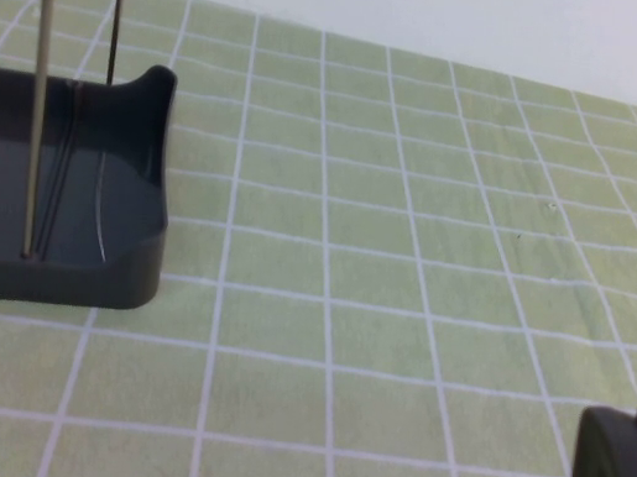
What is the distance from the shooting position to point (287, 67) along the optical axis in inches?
21.29

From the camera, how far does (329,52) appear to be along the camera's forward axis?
22.70 inches

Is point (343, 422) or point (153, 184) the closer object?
point (343, 422)

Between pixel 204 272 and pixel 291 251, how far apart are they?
0.166ft

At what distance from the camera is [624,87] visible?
63.8 centimetres

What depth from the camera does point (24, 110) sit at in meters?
0.410

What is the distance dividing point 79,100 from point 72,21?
0.405ft

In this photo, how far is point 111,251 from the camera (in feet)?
1.168

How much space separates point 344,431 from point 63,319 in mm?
127

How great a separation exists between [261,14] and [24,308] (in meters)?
0.354

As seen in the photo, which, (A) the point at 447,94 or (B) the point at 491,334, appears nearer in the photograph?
(B) the point at 491,334

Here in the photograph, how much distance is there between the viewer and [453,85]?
58.9 centimetres

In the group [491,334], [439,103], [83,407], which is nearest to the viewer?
[83,407]

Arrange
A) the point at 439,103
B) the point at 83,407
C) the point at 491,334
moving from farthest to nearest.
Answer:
the point at 439,103
the point at 491,334
the point at 83,407

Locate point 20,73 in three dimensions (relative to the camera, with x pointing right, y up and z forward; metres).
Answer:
(-0.157, 0.087, 0.406)

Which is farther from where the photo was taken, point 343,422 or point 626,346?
point 626,346

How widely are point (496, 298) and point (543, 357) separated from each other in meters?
0.042

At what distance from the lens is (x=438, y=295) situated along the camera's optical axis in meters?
0.394

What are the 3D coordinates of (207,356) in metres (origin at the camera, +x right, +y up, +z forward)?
(-0.048, -0.051, 0.323)

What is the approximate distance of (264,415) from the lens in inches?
12.09

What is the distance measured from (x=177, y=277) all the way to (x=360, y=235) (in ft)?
0.363

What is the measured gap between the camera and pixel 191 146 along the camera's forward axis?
0.438 m

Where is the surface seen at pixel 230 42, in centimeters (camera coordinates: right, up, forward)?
(-6.3, 14.1, 54.7)
